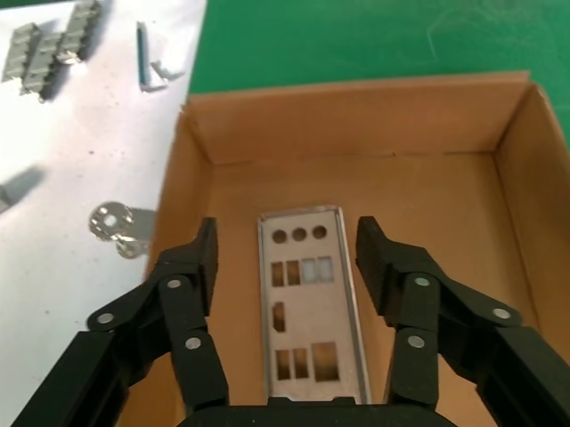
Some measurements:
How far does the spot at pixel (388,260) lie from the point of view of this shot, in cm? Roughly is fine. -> 13
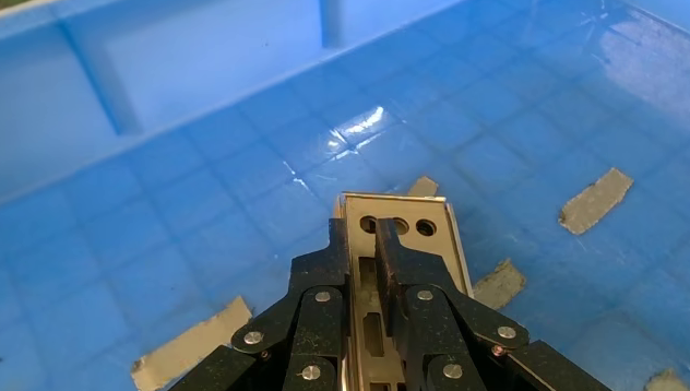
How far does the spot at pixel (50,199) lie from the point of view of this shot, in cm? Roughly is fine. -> 20
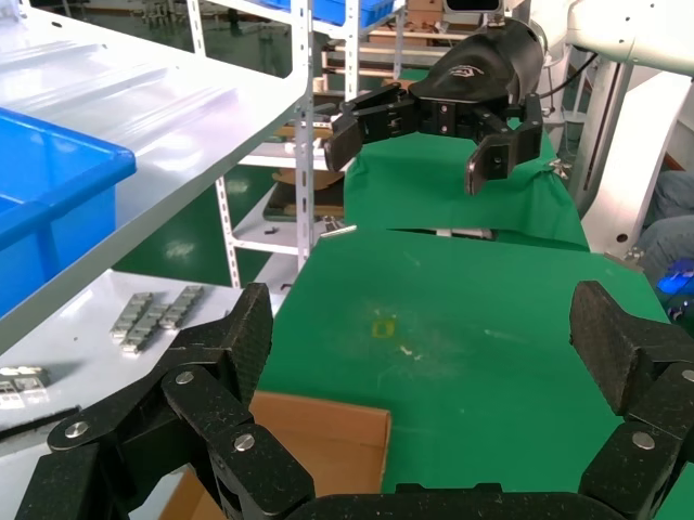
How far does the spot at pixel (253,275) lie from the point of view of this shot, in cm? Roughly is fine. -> 209
